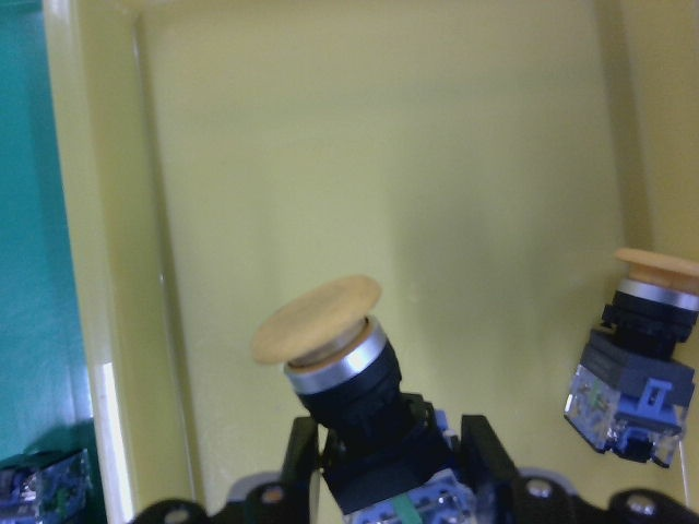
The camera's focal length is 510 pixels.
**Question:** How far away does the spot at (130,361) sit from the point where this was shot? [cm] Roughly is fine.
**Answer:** Around 20 centimeters.

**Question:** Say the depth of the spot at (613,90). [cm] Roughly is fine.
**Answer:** It's 23 centimeters away.

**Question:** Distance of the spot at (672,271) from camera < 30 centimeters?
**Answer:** yes

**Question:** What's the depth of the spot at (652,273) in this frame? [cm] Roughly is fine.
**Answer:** Roughly 20 centimeters.

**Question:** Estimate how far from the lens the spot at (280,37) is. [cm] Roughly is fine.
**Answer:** The spot at (280,37) sits about 23 centimeters away.

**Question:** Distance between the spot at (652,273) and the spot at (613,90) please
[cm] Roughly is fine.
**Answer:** I'd say 9 centimeters.

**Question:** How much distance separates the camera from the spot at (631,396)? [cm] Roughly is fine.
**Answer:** 19 centimeters or so.

